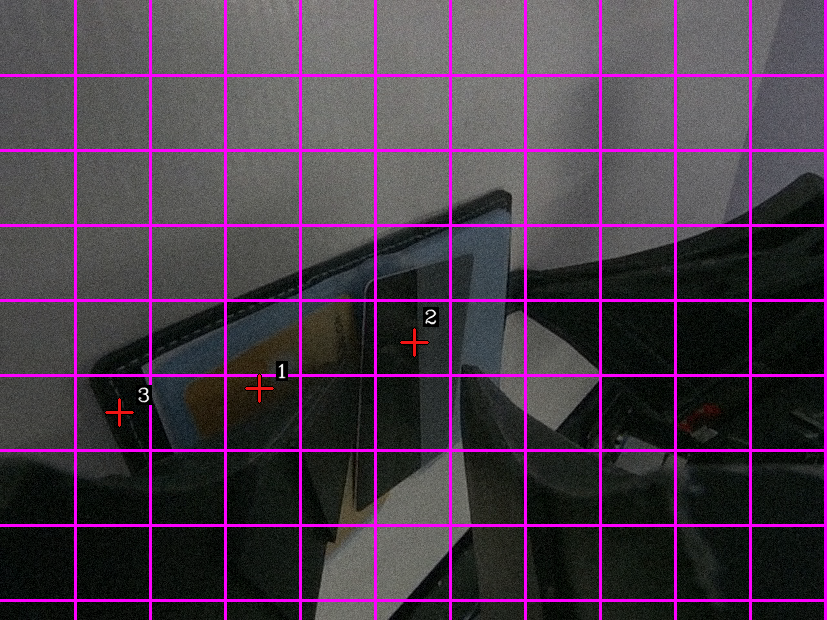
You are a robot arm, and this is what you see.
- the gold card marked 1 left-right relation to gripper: Left
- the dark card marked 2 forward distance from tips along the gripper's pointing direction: 15 mm
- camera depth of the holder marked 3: 109 mm
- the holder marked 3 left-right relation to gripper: Left
